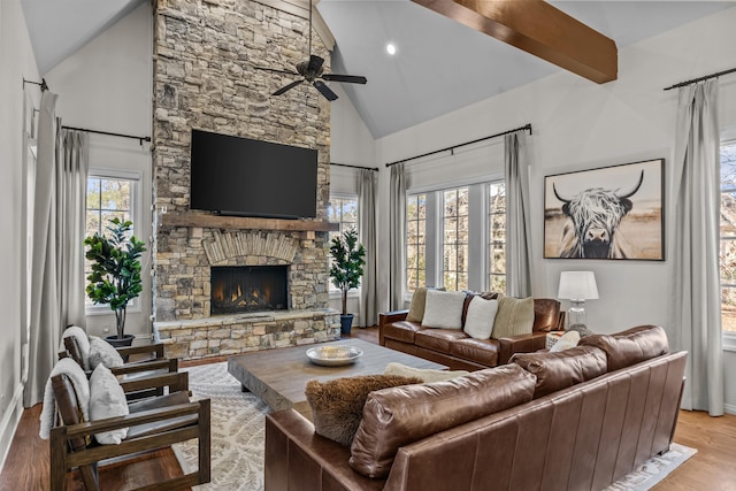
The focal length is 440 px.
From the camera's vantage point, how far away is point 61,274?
514 centimetres

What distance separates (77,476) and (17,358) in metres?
1.55

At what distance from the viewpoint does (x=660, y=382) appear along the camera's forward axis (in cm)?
256

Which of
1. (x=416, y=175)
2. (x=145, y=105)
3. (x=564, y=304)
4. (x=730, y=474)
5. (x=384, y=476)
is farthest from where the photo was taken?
(x=416, y=175)

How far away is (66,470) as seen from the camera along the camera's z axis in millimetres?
2021

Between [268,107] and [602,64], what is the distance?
4.22 m

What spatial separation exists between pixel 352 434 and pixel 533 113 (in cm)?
465

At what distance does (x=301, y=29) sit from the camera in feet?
21.3

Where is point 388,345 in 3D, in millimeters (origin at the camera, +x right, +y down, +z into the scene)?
(250, 1243, 5414)

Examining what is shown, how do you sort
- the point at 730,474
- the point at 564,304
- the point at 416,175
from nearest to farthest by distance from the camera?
1. the point at 730,474
2. the point at 564,304
3. the point at 416,175

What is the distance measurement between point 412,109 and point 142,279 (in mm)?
4561

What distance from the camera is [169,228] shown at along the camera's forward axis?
18.2 ft

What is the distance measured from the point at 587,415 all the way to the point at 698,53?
140 inches

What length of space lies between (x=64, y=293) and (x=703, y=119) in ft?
22.4

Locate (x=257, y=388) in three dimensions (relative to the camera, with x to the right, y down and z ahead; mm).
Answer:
(-876, 1125, 3438)

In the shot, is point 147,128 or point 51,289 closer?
point 51,289

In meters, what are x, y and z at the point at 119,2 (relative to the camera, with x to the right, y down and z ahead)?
(-2.81, -2.74, 4.92)

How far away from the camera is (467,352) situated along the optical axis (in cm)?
434

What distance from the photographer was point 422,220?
23.1ft

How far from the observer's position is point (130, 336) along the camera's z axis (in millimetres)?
5355

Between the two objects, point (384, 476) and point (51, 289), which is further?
point (51, 289)

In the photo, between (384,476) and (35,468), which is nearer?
(384,476)

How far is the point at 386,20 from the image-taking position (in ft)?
18.6
